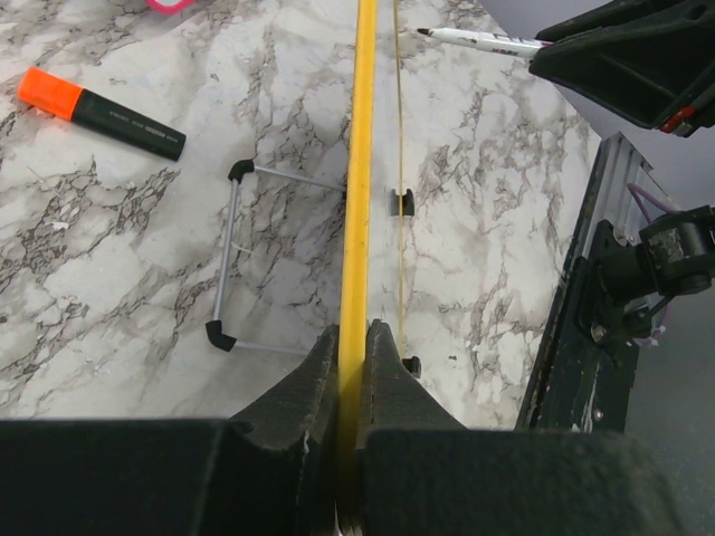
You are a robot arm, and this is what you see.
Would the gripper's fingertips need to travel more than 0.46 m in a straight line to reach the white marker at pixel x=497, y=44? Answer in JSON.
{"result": false}
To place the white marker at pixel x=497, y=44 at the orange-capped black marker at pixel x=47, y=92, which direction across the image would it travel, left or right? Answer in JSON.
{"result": "left"}
